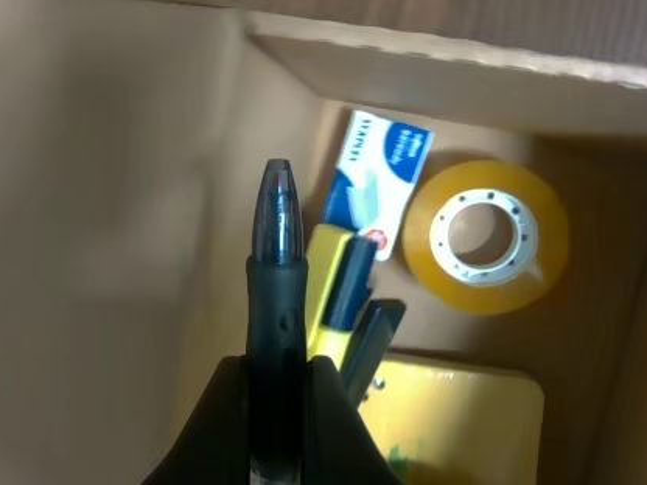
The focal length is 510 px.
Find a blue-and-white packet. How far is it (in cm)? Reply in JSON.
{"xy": [383, 171], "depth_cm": 18.6}
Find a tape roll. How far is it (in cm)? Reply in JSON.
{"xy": [495, 230], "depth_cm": 18.5}
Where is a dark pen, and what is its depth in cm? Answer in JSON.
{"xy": [277, 275], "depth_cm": 8.1}
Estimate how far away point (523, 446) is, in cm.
18.6
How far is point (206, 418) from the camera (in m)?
0.069
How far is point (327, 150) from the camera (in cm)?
19.7
